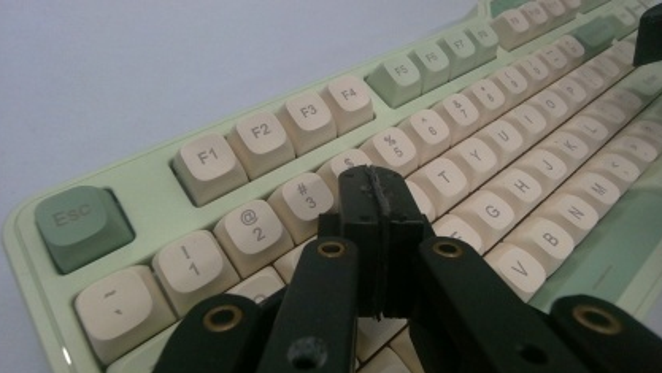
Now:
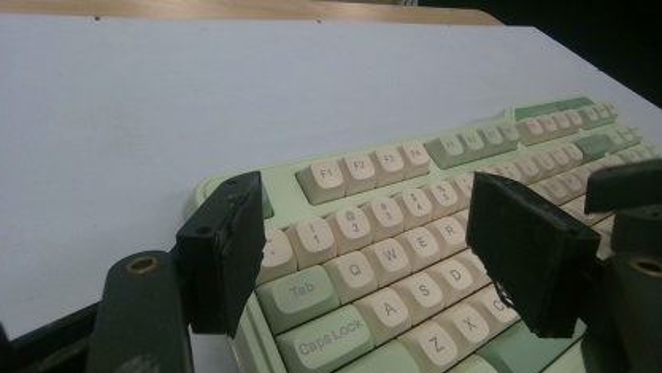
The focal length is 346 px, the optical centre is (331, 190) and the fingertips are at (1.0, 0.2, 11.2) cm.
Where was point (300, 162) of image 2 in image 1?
[174, 144]
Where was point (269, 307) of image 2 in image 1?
out of view
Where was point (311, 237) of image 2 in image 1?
[185, 268]
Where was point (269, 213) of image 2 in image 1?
[124, 237]
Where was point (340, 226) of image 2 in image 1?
[232, 237]
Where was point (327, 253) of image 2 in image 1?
[218, 283]
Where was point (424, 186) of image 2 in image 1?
[365, 142]
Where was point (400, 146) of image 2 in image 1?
[325, 89]
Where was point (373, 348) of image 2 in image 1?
out of view
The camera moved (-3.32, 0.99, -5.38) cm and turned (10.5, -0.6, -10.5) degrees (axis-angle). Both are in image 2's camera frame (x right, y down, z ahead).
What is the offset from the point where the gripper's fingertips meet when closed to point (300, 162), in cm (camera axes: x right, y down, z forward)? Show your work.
Match in image 1: (174, 144)
Lens distortion: small
With the camera's turn undone = (174, 144) rotated by (-10.5, 0.6, 10.5) degrees = (186, 180)
Shift in x = 186 - 300 = -114 px
Pixels from centre = 186 - 331 = -145 px
Depth = (focal length * move right - pixels from centre * move ahead) / shift = (346 * (-3.32) - (-145) * (-5.38)) / (-114) = (-1148.72 - 780.1) / (-114) = -1928.82 / (-114) = 16.9 cm
Right of the camera = (x - centre x) * depth / focal length = (300 - 331) * 16.9 / 346 = -1.5 cm
Down from the camera = (y - centre y) * depth / focal length = (162 - 190) * 16.9 / 346 = -1.4 cm
From the fingertips = (right, down, depth) - fingertips = (-1.5, -1.4, 16.9) - (1.0, 0.2, 11.2) = (-2.5, -1.6, 5.7) cm
Is that point where the fingertips would close? no
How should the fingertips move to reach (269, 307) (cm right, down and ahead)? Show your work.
Match in image 1: out of view, so can't triangulate
Depth ≈ 12.1 cm
Right of the camera = (x - centre x) * depth / focal length = (269 - 331) * 12.1 / 346 = -2.2 cm
Down from the camera = (y - centre y) * depth / focal length = (307 - 190) * 12.1 / 346 = 4.1 cm
From the fingertips = (right, down, depth) - fingertips = (-2.2, 4.1, 12.1) - (1.0, 0.2, 11.2) = (-3.2, 3.9, 0.9) cm
Is that point where the fingertips would close? no
